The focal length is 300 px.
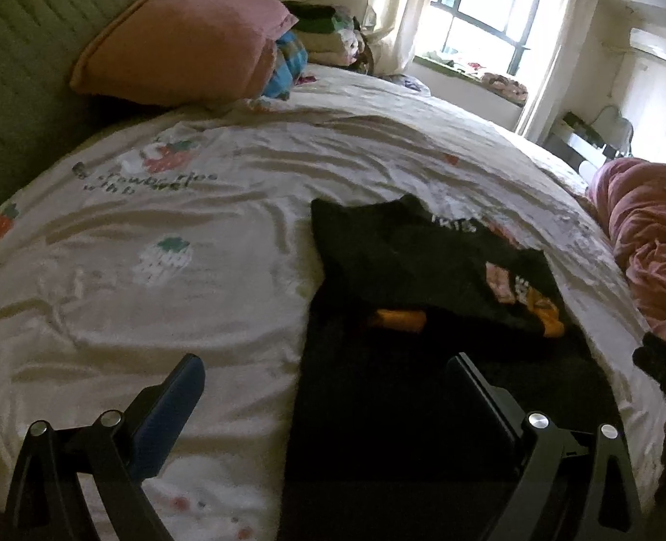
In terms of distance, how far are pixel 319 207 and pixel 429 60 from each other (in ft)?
8.949

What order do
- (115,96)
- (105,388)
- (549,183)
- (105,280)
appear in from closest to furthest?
(105,388) < (105,280) < (115,96) < (549,183)

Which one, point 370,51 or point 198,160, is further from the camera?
point 370,51

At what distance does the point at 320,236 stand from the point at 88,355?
259mm

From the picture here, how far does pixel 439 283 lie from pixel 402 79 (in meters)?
2.405

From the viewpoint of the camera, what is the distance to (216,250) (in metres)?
0.292

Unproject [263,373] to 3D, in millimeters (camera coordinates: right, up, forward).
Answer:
(-51, -76, 207)

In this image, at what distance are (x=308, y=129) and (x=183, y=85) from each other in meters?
0.285

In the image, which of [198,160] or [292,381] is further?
[198,160]

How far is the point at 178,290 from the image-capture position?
0.244 meters

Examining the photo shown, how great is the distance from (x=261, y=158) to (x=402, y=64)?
229.3 cm

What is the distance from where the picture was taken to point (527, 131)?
2218mm

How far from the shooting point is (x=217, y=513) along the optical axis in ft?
0.408

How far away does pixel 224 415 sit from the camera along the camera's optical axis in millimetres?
171

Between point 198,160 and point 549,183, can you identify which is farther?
point 549,183

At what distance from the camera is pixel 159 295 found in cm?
23.4

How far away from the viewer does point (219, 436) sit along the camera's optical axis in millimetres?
158

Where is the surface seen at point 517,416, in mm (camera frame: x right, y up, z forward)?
(54, -42, 67)

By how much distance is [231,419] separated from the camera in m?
0.170

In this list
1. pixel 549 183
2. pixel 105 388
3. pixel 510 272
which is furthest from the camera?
pixel 549 183

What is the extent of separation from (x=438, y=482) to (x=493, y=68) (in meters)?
3.456

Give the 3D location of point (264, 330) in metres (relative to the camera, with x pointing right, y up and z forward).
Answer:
(-0.056, -0.049, 0.235)

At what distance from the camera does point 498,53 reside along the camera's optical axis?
235.4cm
